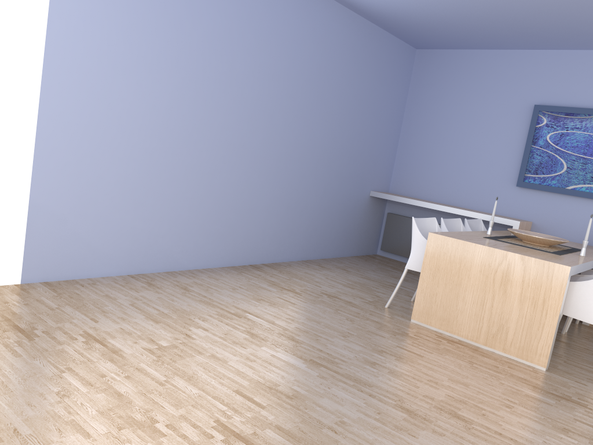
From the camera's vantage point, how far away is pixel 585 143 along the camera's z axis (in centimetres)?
528

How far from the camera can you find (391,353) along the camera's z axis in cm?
326

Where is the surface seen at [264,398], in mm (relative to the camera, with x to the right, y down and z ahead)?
(-146, 816, 2378)

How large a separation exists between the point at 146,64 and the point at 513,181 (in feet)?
13.6

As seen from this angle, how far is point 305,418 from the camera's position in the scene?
7.44ft

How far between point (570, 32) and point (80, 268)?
15.8 ft

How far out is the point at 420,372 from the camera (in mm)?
3014

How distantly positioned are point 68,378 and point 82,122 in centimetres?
185

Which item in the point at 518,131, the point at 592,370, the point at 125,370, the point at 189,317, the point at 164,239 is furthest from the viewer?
the point at 518,131

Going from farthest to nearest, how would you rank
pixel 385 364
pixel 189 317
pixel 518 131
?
pixel 518 131, pixel 189 317, pixel 385 364

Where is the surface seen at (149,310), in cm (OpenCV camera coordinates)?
(-94, 56, 328)

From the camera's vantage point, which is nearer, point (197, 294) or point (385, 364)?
point (385, 364)

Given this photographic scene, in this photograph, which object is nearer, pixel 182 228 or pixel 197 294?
pixel 197 294

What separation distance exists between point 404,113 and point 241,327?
435cm

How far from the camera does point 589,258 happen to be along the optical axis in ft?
13.3

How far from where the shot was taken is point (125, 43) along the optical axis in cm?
355

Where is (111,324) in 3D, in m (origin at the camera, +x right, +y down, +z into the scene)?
(-1.06, 0.58, 2.94)

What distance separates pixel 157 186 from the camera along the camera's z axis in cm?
400

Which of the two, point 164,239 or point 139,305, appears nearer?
point 139,305

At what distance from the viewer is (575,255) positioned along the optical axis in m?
4.06

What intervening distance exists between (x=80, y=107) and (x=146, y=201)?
861mm

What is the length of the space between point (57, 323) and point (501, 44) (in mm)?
5239

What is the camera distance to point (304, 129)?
17.1 ft
